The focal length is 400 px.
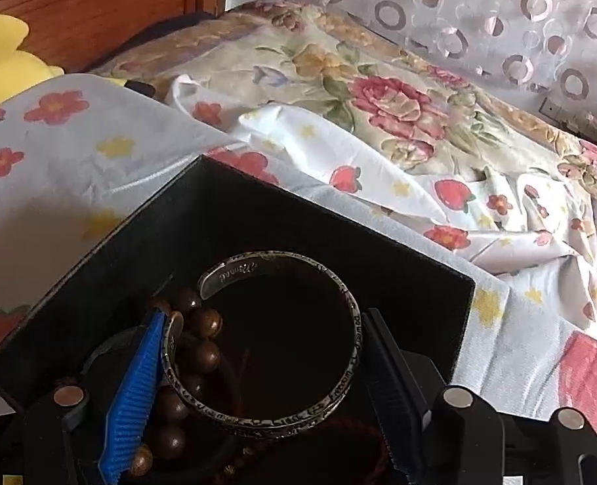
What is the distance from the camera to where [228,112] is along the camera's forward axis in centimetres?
64.7

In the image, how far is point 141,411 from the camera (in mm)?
87

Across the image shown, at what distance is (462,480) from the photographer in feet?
0.19

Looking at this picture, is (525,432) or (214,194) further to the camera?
(214,194)

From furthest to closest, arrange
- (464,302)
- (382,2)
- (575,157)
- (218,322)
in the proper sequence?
(382,2)
(575,157)
(218,322)
(464,302)

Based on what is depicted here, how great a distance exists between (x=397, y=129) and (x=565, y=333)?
68.7 centimetres

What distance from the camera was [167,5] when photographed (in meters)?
0.96

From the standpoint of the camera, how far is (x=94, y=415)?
0.07 metres

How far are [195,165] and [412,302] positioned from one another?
106mm

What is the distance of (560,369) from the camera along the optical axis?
0.19 metres

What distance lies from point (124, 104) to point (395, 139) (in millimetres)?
623

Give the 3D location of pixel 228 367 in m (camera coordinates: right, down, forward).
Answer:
(-0.028, 0.052, 0.161)

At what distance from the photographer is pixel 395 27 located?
1698mm

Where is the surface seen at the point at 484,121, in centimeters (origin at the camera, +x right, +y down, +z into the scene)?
(49.1, -30.6, 94.2)

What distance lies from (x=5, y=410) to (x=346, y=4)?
80.41 inches

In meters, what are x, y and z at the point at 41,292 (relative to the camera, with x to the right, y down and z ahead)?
(-0.129, 0.027, 0.174)

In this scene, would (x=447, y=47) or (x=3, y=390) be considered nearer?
(x=3, y=390)

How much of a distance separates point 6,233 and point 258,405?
173 mm

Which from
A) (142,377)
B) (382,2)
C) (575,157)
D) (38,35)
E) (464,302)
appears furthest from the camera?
(382,2)

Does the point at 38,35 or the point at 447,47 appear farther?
the point at 447,47

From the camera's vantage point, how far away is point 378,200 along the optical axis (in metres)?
0.58

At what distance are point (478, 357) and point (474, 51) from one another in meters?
1.84

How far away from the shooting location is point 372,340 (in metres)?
0.10
